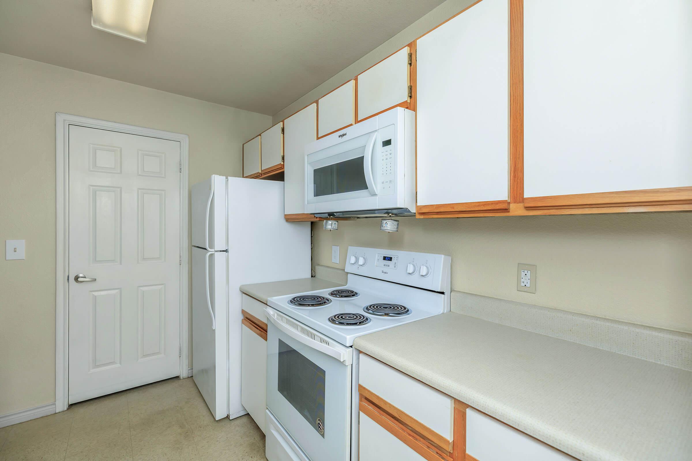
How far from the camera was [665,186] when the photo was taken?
78cm

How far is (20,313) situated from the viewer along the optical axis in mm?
2215

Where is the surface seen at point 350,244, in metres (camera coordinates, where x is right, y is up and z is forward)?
(0.03, -0.10, 2.36)

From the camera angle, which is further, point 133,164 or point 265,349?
point 133,164

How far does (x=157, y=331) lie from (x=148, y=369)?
31cm

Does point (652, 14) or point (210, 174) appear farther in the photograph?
point (210, 174)

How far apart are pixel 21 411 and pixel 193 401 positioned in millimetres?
1088

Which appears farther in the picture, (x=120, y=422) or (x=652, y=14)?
(x=120, y=422)

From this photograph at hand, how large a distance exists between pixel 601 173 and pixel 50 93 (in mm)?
3234

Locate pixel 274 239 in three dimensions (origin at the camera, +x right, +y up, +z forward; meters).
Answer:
(-0.54, -0.07, 2.43)

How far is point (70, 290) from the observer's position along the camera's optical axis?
2.38 metres

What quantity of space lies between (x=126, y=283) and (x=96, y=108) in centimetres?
136

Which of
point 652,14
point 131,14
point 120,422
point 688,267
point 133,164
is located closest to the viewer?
point 652,14

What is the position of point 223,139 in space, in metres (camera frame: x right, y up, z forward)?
(-1.16, 0.86, 3.06)

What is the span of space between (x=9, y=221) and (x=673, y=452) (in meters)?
3.33

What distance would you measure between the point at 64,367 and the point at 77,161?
150 cm

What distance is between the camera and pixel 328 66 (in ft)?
7.73

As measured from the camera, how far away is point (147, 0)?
5.08ft

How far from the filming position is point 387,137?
1407 mm

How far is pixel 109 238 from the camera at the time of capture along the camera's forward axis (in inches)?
99.3

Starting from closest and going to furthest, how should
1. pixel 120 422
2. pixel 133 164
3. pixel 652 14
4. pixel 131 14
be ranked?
1. pixel 652 14
2. pixel 131 14
3. pixel 120 422
4. pixel 133 164

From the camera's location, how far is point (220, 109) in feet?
9.98

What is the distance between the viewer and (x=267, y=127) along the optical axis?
3381mm
